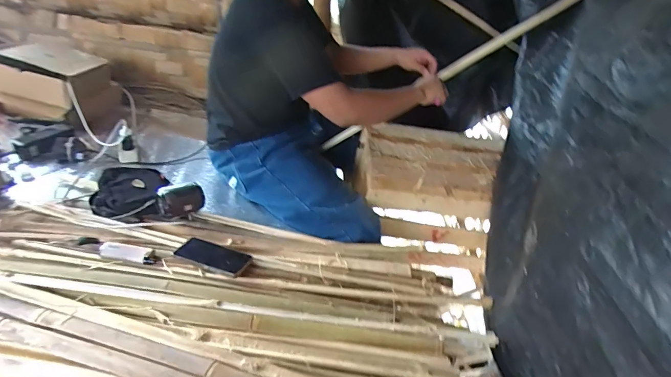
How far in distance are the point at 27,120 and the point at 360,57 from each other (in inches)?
40.54

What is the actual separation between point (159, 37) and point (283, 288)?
3.532 ft

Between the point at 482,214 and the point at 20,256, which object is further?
the point at 482,214

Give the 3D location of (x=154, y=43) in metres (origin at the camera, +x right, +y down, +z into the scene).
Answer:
(-0.648, -0.521, 1.362)

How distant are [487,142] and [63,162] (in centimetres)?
132.7

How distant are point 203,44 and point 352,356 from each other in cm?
121.8

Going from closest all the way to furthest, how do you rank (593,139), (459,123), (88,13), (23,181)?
(593,139), (23,181), (88,13), (459,123)

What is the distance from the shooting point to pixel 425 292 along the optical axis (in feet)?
2.721

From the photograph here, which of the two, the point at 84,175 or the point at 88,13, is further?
the point at 88,13

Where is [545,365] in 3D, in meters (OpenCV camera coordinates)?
(0.355, 0.300, 0.643)

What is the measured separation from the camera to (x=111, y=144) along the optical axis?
3.655ft

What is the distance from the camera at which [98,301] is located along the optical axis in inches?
27.53

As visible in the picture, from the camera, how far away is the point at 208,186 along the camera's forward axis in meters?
1.114

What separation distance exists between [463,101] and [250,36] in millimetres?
1147

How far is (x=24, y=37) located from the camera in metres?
1.261

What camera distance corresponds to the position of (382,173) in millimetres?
1041

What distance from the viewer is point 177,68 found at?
1.453m

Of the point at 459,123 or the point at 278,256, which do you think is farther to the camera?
the point at 459,123

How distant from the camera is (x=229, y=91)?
3.290ft

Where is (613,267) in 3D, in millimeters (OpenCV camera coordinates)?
(375, 107, 513)

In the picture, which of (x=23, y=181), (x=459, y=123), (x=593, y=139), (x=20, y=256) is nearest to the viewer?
(x=593, y=139)

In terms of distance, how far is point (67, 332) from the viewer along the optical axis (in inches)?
25.65

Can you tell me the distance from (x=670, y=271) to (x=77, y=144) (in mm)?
1331
